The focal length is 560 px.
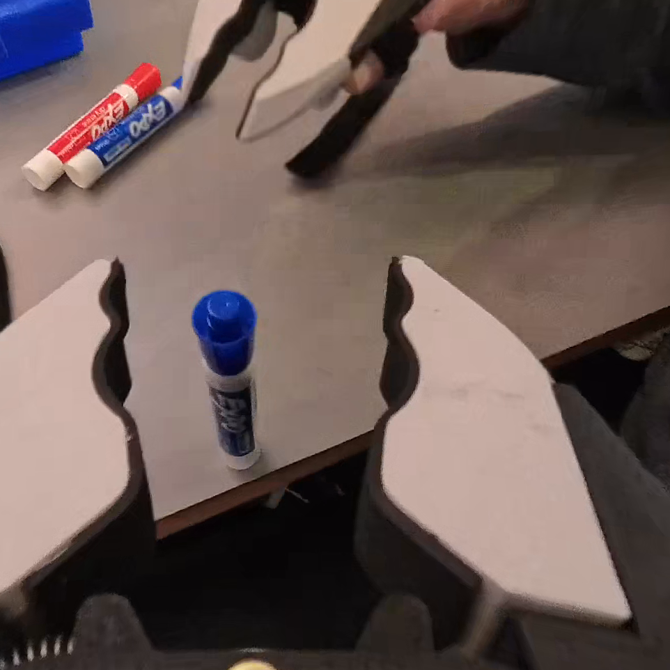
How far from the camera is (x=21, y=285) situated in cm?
28.5

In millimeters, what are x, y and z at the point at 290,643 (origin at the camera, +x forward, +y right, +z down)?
(253, -23, 135)

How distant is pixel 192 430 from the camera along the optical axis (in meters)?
0.257

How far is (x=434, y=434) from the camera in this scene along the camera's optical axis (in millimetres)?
83

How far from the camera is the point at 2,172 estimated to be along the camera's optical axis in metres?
0.323

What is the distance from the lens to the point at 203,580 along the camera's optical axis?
24.9 cm

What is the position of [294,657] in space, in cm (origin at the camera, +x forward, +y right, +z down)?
(5.2, -0.4, 2.9)

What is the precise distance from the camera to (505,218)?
342mm

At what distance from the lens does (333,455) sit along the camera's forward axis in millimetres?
264

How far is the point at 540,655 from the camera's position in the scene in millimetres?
61

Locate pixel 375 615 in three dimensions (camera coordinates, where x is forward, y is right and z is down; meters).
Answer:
(0.060, 0.003, 0.029)

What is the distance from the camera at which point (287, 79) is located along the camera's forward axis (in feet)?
0.751
